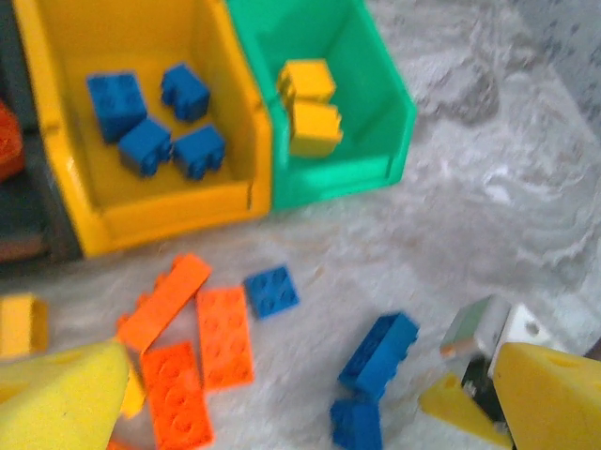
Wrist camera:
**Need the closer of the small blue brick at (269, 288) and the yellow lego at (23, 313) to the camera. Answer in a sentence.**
That would be the yellow lego.

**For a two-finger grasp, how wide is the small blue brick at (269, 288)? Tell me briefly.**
Roughly 3.3 cm.

